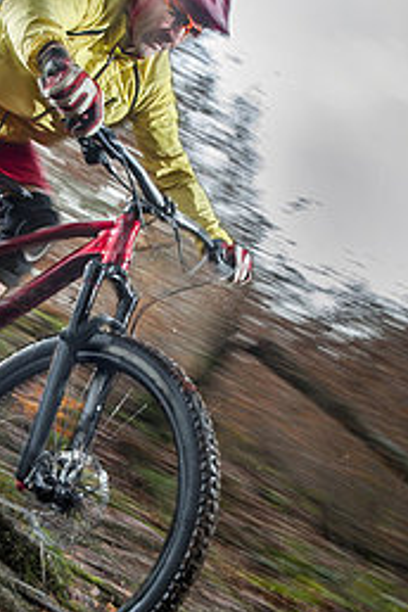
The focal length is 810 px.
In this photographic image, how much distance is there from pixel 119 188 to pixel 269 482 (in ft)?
6.72

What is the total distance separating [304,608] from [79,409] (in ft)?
5.75

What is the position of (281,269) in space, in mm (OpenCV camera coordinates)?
(380, -182, 4185)

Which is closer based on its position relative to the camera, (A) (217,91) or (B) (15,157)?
(B) (15,157)

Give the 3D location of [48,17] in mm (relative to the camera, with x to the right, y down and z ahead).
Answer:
(-443, -815, 2290)

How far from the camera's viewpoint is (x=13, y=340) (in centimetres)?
272

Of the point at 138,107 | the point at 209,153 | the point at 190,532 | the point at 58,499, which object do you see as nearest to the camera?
the point at 190,532

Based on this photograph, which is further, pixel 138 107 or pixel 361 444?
pixel 361 444

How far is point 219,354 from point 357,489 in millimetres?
963

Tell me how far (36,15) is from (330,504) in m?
2.78

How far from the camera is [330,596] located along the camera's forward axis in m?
3.67

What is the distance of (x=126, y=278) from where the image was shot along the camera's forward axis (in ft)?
7.53

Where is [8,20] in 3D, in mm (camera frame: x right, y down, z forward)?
(-572, -830, 2336)

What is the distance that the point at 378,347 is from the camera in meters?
4.26

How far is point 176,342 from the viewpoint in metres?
3.82

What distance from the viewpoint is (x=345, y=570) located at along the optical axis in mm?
3902

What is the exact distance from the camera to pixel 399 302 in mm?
4291

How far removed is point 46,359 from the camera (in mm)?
2275

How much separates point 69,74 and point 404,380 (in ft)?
8.91

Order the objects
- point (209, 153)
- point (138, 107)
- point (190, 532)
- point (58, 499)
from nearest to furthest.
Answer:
point (190, 532), point (58, 499), point (138, 107), point (209, 153)

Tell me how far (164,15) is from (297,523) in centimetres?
251

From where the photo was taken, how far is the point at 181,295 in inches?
147

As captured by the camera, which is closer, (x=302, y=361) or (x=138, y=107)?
(x=138, y=107)
